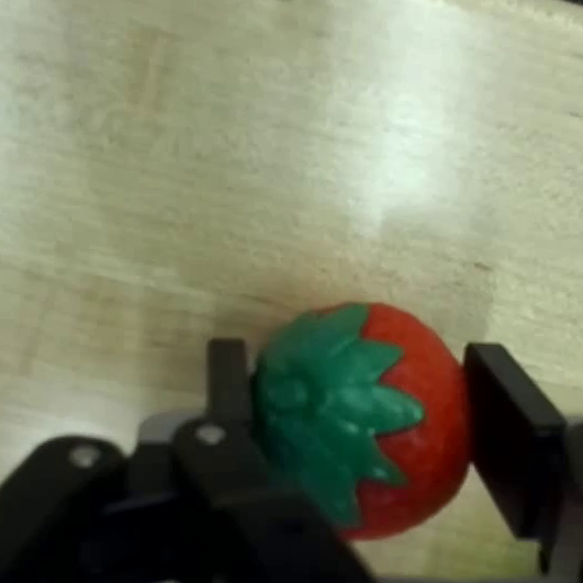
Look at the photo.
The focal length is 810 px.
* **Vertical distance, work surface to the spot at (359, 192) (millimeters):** 0
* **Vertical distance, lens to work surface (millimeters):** 165
